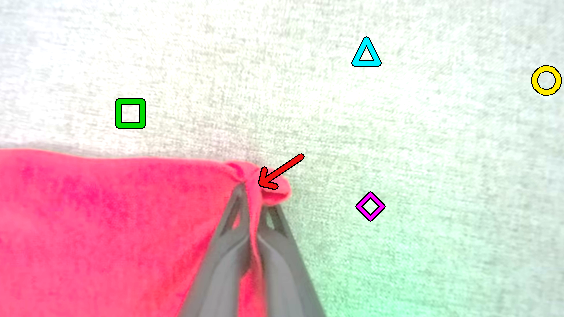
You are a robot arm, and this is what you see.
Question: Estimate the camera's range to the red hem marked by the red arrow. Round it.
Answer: 3 in

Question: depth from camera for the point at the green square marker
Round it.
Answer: 4 in

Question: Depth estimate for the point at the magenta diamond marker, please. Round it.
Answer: 4 in

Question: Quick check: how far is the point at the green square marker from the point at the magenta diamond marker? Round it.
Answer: 3 in

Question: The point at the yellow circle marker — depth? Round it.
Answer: 4 in

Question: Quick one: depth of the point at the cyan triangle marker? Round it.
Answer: 4 in

